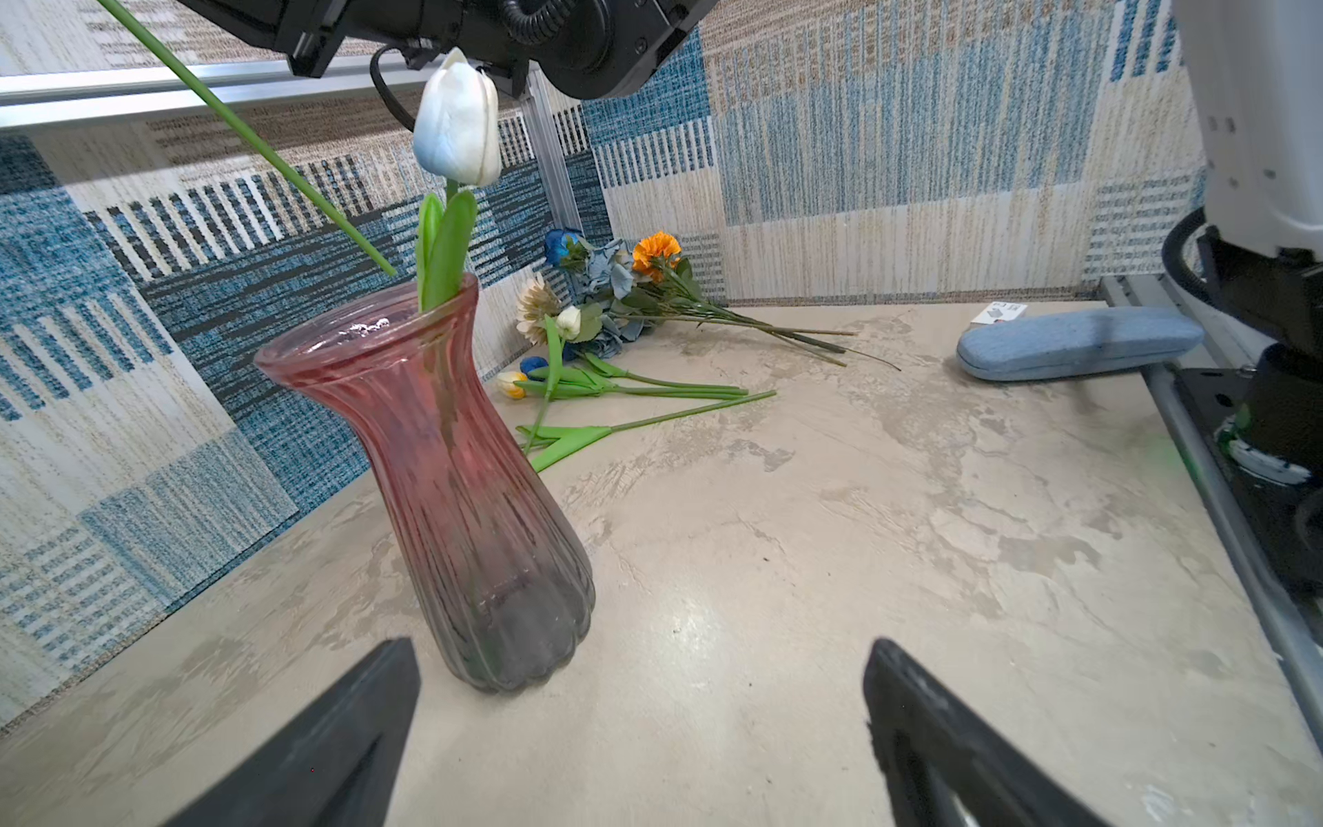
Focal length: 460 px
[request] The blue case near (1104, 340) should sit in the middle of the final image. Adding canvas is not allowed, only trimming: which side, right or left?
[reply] left
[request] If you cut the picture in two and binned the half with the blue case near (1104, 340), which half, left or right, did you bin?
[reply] right
